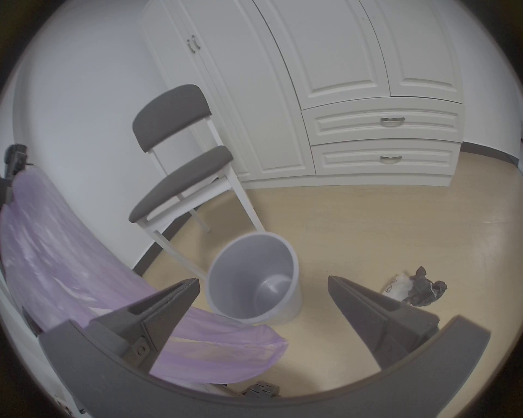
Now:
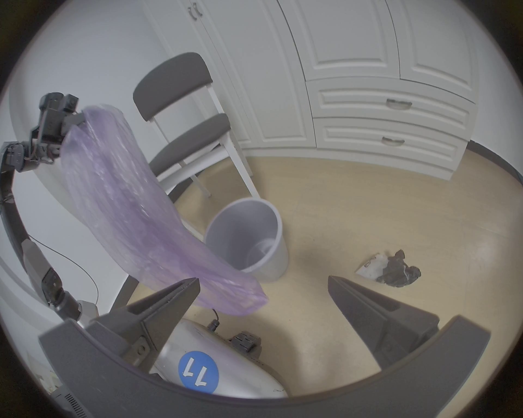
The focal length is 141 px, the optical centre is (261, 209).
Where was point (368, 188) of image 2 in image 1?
[374, 209]
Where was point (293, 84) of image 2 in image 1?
[289, 114]
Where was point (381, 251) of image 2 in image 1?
[400, 271]
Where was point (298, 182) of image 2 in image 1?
[302, 212]
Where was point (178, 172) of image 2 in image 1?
[175, 205]
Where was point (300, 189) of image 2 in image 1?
[305, 219]
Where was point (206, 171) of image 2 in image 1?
[205, 205]
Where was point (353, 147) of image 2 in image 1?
[353, 170]
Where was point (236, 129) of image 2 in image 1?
[235, 161]
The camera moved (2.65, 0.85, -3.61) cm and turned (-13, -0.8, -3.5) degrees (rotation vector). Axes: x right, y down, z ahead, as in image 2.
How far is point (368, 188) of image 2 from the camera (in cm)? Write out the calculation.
Same point in image 1: (374, 209)
Lens distortion: too large to triangulate
Depth by eye ≈ 55.9 cm
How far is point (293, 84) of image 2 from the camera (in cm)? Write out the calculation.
Same point in image 1: (289, 114)
Lens distortion: too large to triangulate
Depth by eye ≈ 51.1 cm
